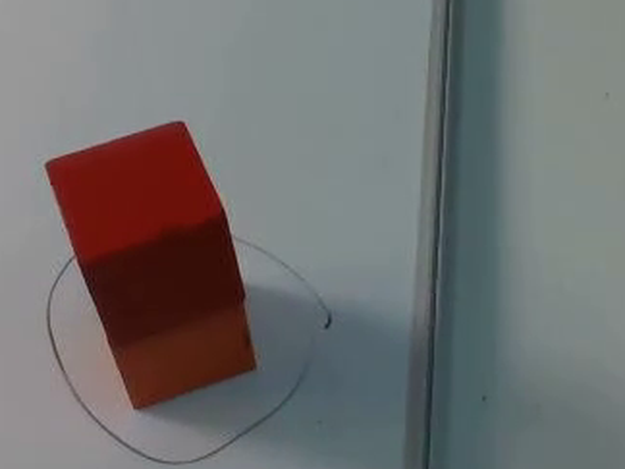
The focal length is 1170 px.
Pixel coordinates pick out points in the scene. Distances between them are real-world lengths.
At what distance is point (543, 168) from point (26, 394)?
0.239 metres

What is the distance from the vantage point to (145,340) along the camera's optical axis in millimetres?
424

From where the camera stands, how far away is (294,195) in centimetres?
52.2

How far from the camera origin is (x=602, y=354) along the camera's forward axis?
1.476 feet

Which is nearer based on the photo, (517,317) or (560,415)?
(560,415)

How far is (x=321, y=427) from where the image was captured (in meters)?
0.442

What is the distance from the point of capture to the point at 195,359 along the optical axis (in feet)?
1.453

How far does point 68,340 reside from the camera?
0.483 meters

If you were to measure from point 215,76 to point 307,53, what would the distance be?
47 mm

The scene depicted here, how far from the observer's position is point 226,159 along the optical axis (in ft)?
1.780

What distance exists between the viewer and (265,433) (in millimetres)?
443

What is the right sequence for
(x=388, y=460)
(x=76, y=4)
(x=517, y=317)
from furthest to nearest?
(x=76, y=4)
(x=517, y=317)
(x=388, y=460)

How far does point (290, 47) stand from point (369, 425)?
226 mm

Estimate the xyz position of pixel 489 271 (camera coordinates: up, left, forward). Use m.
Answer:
(-0.015, -0.073, 0.484)

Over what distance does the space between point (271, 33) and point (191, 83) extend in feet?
0.167

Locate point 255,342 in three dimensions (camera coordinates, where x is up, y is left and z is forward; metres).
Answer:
(-0.043, 0.023, 0.472)

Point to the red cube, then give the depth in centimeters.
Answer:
[137,217], 38.8 centimeters

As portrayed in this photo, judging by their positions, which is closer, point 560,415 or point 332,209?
point 560,415
